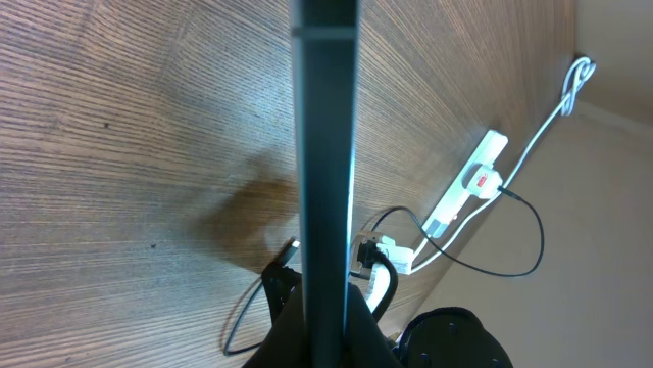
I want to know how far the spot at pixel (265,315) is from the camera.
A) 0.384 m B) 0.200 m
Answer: A
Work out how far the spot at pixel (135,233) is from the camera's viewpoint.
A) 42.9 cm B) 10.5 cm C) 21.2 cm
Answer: C
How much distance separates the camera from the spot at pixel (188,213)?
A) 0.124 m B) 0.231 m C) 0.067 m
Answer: B
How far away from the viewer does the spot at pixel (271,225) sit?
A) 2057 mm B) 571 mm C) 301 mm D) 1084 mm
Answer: C
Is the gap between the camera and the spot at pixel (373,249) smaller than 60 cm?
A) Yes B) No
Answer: A
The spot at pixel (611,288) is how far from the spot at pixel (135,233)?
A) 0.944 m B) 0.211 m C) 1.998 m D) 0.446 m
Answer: A
